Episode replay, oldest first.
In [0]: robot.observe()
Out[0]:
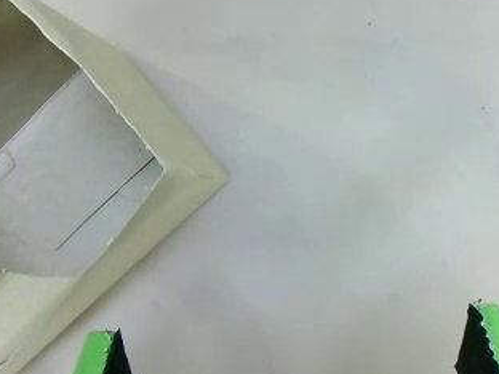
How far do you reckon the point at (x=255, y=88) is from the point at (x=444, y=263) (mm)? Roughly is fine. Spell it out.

one hundred seven millimetres

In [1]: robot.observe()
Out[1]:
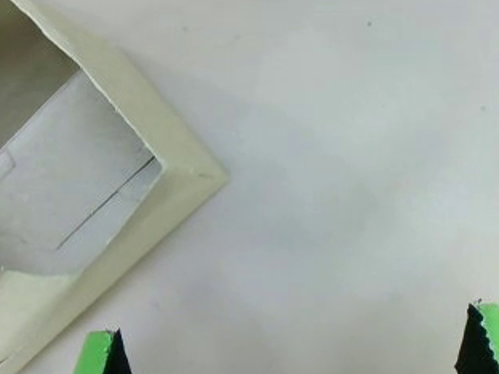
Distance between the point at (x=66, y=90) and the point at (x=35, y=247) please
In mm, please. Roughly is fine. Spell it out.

seventy-four millimetres

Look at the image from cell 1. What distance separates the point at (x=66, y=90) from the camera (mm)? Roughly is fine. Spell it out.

two hundred fifty-six millimetres

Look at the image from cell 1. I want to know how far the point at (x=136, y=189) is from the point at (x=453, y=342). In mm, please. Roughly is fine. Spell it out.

one hundred forty-nine millimetres

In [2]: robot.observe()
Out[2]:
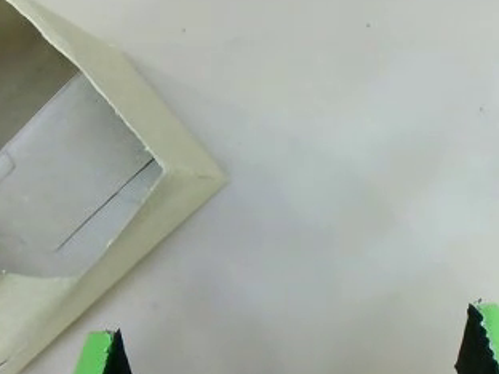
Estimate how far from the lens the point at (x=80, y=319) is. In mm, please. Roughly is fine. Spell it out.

two hundred fifty-one millimetres

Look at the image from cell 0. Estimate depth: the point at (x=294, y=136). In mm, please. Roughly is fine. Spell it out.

two hundred thirty-nine millimetres

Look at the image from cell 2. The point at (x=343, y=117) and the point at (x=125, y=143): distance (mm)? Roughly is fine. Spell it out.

ninety-four millimetres

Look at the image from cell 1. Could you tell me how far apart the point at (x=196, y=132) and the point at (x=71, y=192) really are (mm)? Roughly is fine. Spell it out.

sixty-four millimetres

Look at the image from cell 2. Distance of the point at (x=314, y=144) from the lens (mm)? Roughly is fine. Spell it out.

two hundred thirty-eight millimetres

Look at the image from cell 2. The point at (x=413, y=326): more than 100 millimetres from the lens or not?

yes

